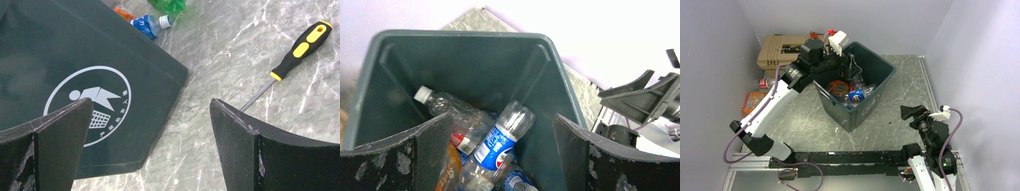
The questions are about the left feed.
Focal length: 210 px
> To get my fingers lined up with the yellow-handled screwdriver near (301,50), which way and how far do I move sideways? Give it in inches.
8.4 in right to line up with the yellow-handled screwdriver near (301,50).
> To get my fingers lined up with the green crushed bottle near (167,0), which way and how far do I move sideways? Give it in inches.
1.0 in right to line up with the green crushed bottle near (167,0).
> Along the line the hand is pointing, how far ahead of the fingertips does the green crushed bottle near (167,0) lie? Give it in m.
0.359 m along the approach axis.
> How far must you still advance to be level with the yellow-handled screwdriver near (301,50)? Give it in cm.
Around 14.1 cm to go.
